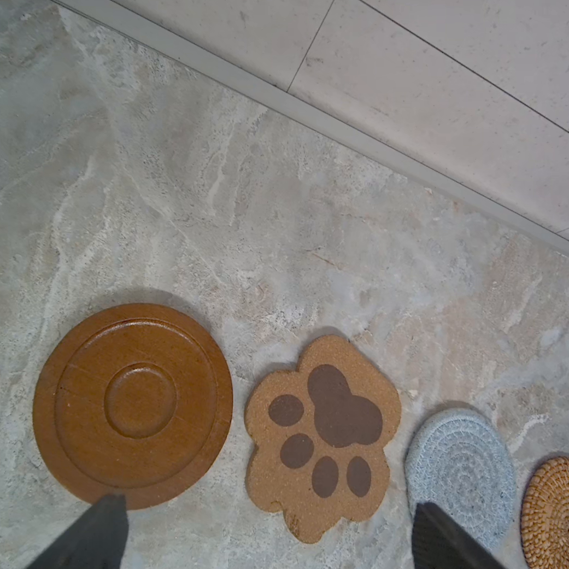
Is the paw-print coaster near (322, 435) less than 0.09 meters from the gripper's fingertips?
no

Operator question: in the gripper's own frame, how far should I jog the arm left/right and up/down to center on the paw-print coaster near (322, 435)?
0.033 meters right; 0.107 meters down

